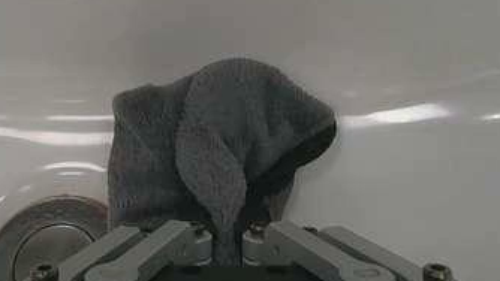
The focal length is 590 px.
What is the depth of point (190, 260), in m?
0.152
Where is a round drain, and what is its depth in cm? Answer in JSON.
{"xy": [53, 229], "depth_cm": 23.7}
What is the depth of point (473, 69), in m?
0.230
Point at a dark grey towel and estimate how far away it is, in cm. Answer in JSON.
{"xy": [208, 150], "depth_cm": 18.7}
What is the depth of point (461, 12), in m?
0.218
